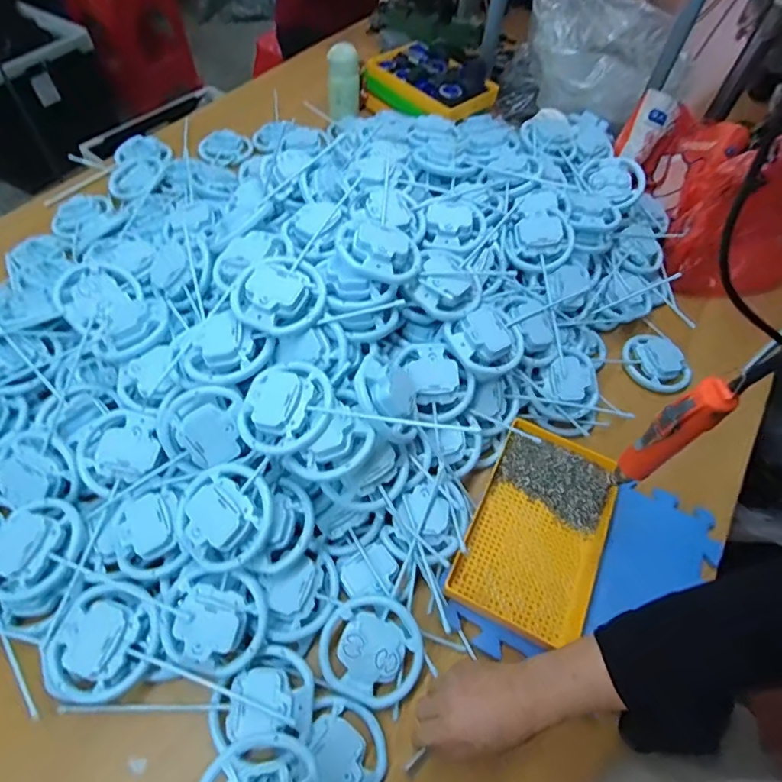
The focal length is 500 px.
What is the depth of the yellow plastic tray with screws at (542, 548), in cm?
60.3
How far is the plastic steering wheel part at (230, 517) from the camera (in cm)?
50.1
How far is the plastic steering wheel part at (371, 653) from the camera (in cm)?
50.6
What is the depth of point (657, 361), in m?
0.754
